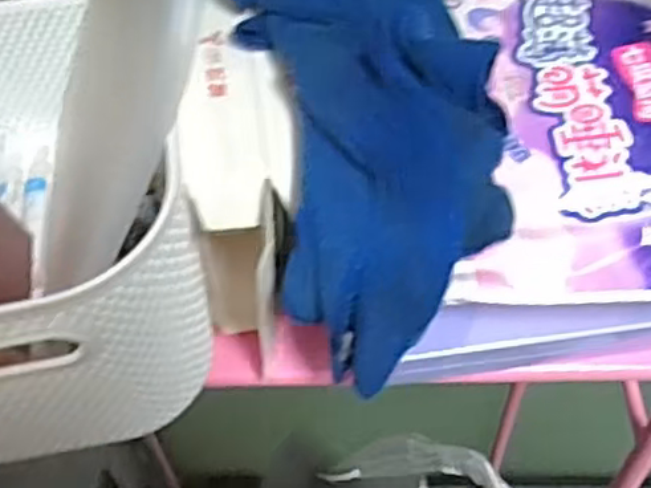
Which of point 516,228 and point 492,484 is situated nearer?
point 516,228

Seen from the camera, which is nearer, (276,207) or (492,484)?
(276,207)

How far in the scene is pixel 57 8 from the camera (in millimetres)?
506

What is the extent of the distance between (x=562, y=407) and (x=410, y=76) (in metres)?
0.885

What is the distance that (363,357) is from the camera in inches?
16.05

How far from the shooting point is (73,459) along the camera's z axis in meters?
1.007

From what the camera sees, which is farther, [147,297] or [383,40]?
[383,40]

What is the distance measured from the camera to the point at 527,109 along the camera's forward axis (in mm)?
441

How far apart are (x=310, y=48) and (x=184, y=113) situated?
7.1 centimetres

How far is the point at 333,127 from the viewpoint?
0.383 meters

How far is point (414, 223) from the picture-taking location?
0.380m

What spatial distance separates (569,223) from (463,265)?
0.194 ft

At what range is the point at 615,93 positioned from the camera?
439 mm

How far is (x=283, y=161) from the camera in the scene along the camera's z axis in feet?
1.329

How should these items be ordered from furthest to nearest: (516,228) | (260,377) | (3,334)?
(260,377), (516,228), (3,334)

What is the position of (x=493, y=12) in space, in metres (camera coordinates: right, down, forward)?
(0.096, -0.132, 0.482)

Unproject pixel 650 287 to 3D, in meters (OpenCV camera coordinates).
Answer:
(0.153, 0.020, 0.400)

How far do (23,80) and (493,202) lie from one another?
1.034 ft

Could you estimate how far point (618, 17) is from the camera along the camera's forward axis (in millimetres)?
474

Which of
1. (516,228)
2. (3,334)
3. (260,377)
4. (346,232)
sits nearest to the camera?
(3,334)

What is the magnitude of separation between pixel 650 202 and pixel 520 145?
0.068 metres

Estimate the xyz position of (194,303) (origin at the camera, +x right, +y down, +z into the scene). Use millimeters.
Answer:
(-64, 29, 416)

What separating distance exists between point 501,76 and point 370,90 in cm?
9.5
